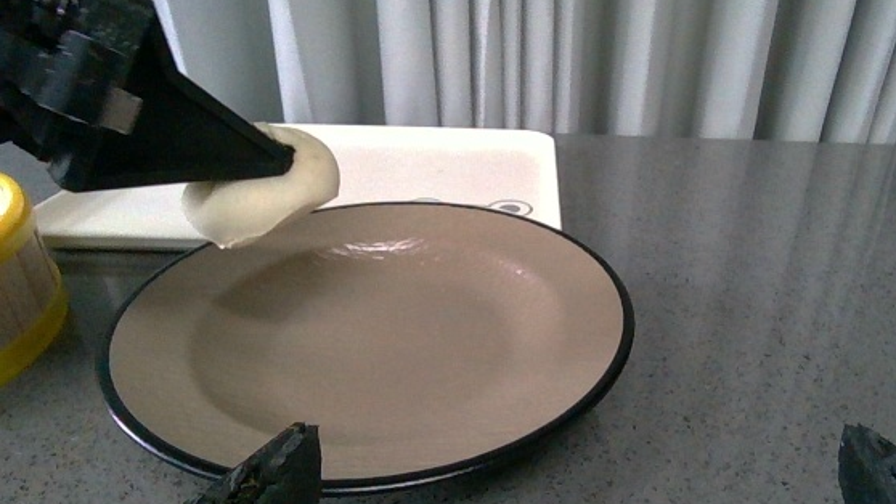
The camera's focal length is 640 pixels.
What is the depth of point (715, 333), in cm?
36.4
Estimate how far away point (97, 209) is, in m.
0.495
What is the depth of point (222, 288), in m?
0.313
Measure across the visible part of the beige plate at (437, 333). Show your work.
True size ≈ 20.7 cm
Edges: (102, 372), (631, 324)
Apparent size = sqrt((631 - 102)^2 + (372 - 324)^2) = 531 px
